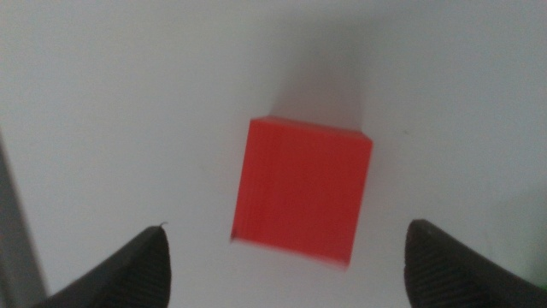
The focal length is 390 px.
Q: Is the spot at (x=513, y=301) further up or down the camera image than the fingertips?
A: down
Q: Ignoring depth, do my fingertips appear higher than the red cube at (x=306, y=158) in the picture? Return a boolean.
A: false
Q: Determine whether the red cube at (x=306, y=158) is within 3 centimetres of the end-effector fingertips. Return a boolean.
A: false
